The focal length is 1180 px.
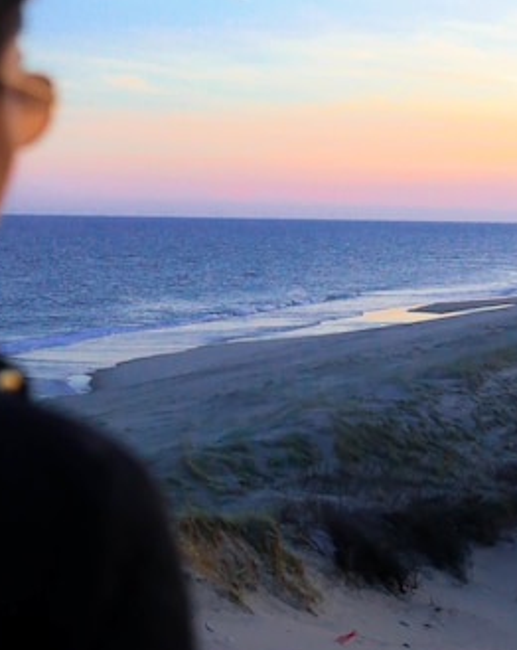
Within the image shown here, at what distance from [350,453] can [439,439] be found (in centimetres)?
150

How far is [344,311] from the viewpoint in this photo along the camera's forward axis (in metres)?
51.1

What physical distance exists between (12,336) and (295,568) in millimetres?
33063

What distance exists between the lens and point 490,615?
1055 cm

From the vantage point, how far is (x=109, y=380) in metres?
28.0

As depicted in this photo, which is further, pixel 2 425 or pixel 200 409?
pixel 200 409

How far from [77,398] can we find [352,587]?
1512 centimetres

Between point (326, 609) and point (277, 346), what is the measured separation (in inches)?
904

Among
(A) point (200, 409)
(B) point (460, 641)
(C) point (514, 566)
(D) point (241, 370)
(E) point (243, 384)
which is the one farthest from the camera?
(D) point (241, 370)

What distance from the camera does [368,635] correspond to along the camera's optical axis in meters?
8.87

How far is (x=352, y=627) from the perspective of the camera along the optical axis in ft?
29.3

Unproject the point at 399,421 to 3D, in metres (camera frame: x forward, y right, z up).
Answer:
(14.40, 1.72, -1.17)

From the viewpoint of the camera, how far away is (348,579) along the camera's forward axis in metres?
9.92

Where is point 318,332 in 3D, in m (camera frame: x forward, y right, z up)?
(39.25, 2.00, -0.26)

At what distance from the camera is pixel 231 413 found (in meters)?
16.7

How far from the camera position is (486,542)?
12.0 meters

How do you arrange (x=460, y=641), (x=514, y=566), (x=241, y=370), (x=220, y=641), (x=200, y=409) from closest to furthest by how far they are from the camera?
1. (x=220, y=641)
2. (x=460, y=641)
3. (x=514, y=566)
4. (x=200, y=409)
5. (x=241, y=370)

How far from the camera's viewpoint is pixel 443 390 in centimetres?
1597

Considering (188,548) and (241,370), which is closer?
(188,548)

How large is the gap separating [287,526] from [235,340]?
27.4 m

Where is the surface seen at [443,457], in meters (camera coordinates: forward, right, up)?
(13.58, 2.12, -1.51)

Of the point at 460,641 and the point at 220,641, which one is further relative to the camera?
the point at 460,641

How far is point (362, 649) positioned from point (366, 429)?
5.67 metres
